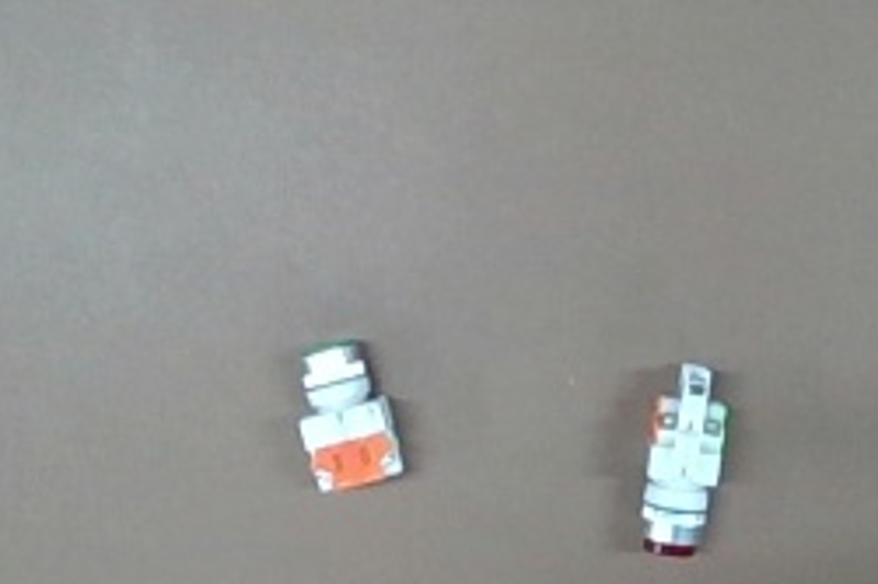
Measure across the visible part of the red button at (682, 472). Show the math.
True size ~ 8.4 cm
Edge pixels: (672, 555), (696, 365)
Size in pixels = sqrt((696 - 672)**2 + (555 - 365)**2) = 192 px
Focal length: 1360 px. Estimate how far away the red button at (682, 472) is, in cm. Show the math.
Distance = focal length * true size / size in pixels = 1360 * 8.4 / 192 = 59.5 cm
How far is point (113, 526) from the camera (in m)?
0.62
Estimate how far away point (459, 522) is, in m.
0.62
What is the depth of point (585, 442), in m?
0.62
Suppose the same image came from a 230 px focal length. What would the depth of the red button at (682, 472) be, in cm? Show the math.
Distance = focal length * true size / size in pixels = 230 * 8.4 / 192 = 10.1 cm
